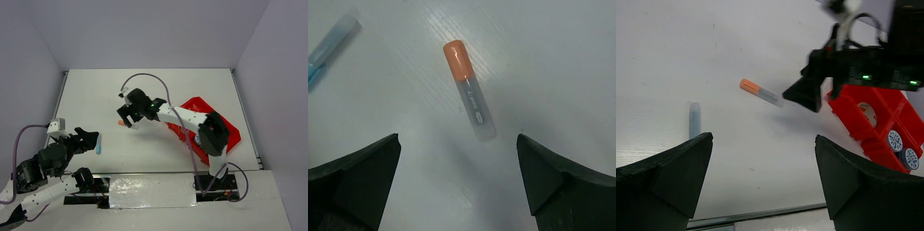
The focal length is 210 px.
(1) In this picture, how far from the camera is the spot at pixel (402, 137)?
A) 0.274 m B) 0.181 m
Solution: A) 0.274 m
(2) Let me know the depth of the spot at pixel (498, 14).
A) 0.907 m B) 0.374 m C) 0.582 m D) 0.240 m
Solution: D) 0.240 m
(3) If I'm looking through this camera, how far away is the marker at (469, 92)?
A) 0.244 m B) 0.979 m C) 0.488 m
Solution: A) 0.244 m
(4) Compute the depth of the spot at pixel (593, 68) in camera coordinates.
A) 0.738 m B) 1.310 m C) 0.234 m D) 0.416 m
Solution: C) 0.234 m
